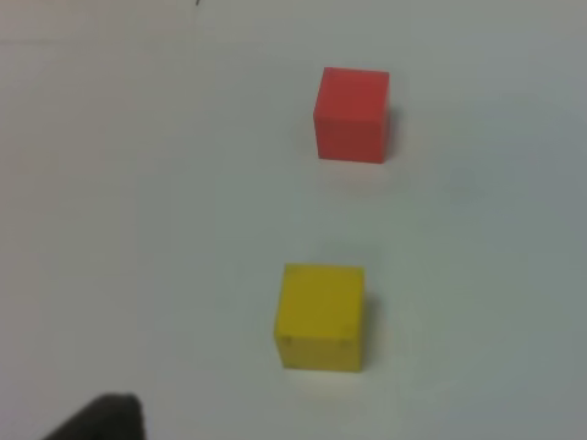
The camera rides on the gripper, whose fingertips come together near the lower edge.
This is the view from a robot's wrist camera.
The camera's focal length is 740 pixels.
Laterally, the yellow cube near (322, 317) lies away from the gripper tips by 21 mm left.
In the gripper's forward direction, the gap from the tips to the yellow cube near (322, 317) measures 220 mm.
